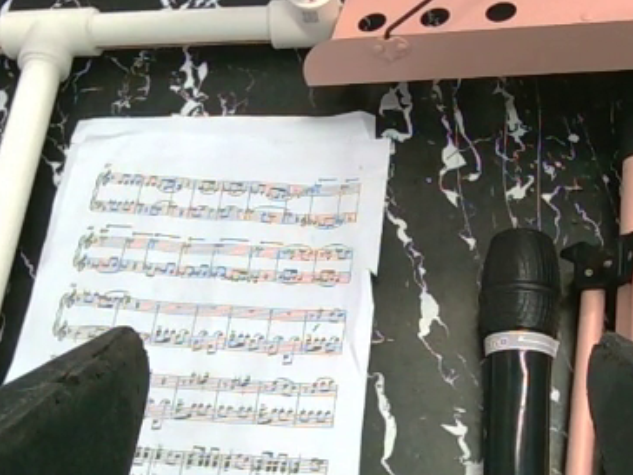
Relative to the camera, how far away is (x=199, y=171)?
0.502 metres

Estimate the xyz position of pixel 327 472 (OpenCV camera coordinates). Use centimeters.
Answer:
(0.7, 12.3, 39.3)

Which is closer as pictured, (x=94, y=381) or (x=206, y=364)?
(x=94, y=381)

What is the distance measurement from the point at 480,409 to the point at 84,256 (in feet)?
0.852

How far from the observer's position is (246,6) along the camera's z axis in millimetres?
572

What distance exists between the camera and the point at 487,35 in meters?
0.415

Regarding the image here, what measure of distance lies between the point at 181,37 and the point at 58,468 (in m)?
0.466

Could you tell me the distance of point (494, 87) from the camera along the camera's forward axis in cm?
50.5

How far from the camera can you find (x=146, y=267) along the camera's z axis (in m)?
0.472

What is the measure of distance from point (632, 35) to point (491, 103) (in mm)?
122

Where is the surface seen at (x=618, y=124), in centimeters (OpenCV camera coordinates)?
(18.5, -6.9, 44.7)

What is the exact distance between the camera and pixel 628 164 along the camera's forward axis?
16.80 inches

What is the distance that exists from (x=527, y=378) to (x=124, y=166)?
0.974ft

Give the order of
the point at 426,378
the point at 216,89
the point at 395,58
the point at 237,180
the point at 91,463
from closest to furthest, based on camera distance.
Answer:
1. the point at 91,463
2. the point at 426,378
3. the point at 395,58
4. the point at 237,180
5. the point at 216,89

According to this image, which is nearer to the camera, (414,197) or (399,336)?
(399,336)

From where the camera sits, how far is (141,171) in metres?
0.508

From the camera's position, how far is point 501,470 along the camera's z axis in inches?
14.09

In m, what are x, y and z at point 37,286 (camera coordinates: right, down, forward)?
(-0.170, 0.030, 0.476)

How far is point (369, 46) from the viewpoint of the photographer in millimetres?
443

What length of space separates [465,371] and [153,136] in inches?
10.33

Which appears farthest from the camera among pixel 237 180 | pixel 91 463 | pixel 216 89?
pixel 216 89

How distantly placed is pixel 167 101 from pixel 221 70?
1.73 inches
